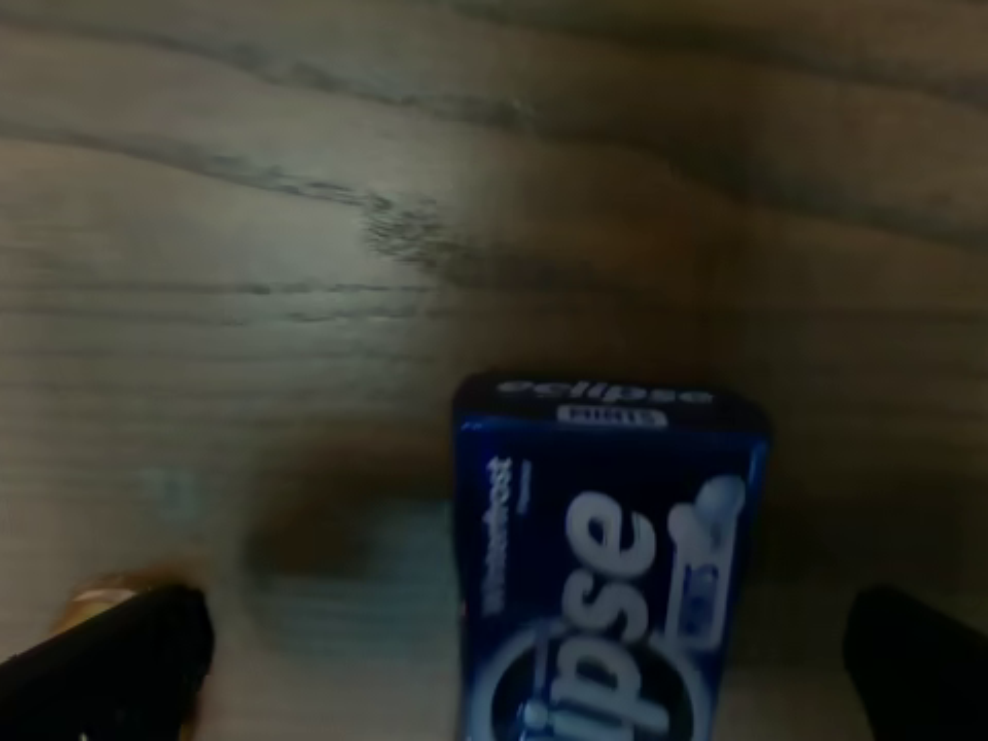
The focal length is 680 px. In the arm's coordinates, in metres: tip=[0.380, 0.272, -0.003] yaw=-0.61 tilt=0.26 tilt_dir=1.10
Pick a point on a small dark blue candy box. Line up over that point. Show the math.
Small dark blue candy box: at (604, 556)
Going straight down, the gripper lands at: (541, 583)
Error right in the image ≈ 0.008 m
Error up in the image ≈ 0.013 m
Image right, in the arm's axes = (cos(yaw), sin(yaw)) = (cos(-0.61), sin(-0.61)) = (0.820, -0.573)
Image up, in the arm's axes = (-sin(yaw), cos(yaw)) = (0.573, 0.820)
Move = error right · image right + error up · image up = 0.008 · (0.820, -0.573) + 0.013 · (0.573, 0.820) = (0.014, 0.006) m
New position = tip + move = (0.380, 0.272) + (0.014, 0.006) = (0.394, 0.278) m
Distance to move = √(0.014² + 0.006²) = 0.015 m
Lined up already (within 0.02 m)? 0.015 < 0.02, so yes
